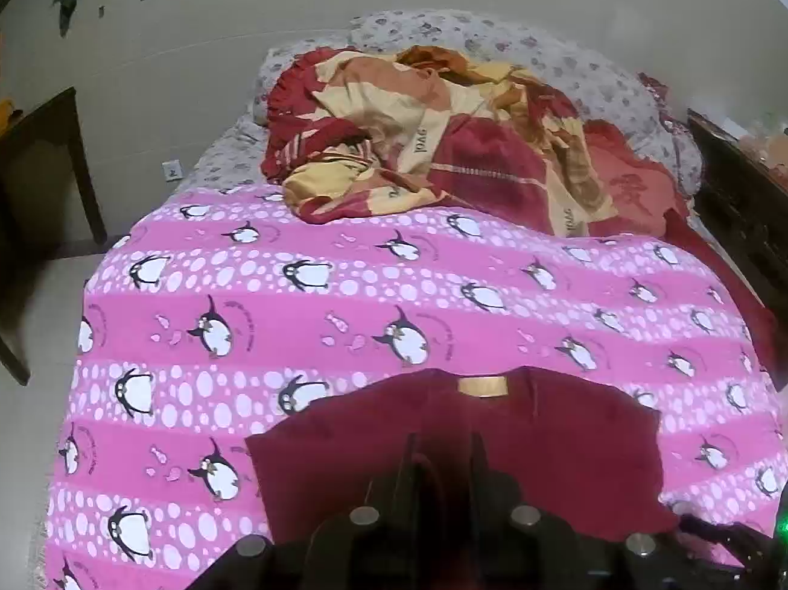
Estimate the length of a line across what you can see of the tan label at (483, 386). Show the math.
Physical span ≈ 4.8 cm
Endpoints: (458, 387), (507, 386)
Span in pixels = √((507 - 458)² + (387 - 386)²) = 49 px
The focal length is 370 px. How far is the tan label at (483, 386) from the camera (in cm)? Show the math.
Distance = focal length × physical span / span in pixels = 370 × 4.8 / 49 = 36.2 cm
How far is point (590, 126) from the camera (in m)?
0.80
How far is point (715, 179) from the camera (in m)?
0.95
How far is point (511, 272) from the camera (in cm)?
47.8
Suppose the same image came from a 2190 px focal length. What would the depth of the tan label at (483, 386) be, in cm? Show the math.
Distance = focal length × physical span / span in pixels = 2190 × 4.8 / 49 = 214.5 cm
